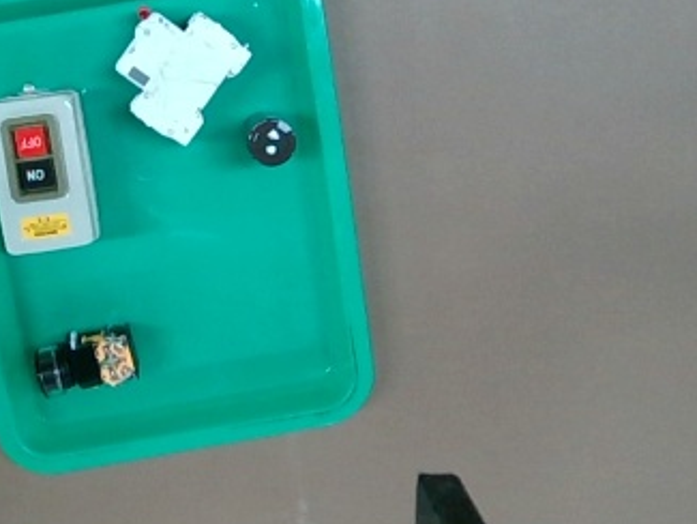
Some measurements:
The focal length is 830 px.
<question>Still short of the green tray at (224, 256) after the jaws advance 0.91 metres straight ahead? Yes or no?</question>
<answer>no</answer>
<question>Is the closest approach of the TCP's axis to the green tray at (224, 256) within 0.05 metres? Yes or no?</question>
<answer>yes</answer>
